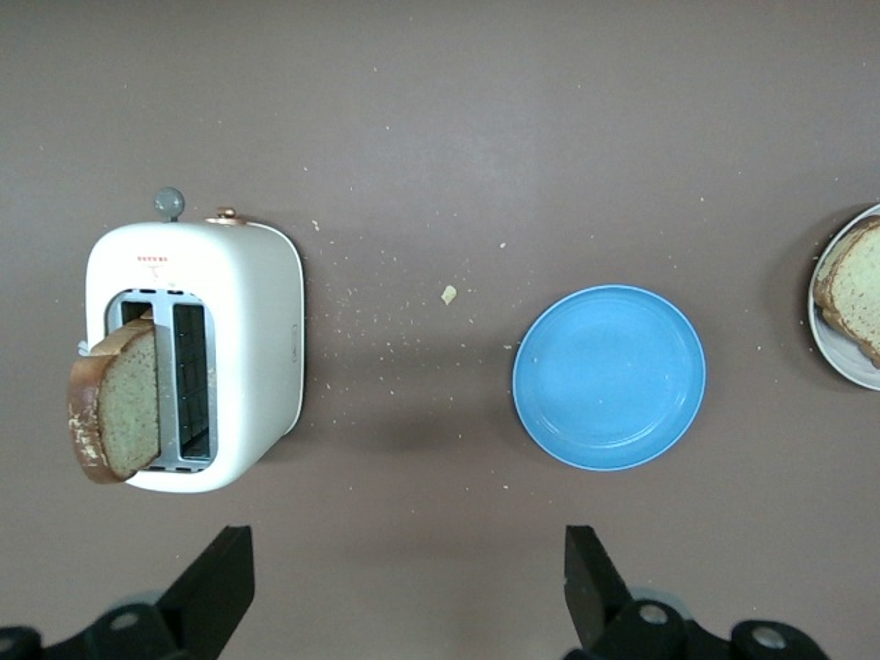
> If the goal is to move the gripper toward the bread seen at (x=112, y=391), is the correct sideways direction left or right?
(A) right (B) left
B
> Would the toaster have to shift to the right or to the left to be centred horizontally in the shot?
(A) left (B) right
B
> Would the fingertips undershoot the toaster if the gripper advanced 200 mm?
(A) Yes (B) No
A
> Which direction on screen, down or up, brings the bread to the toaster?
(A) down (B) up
B
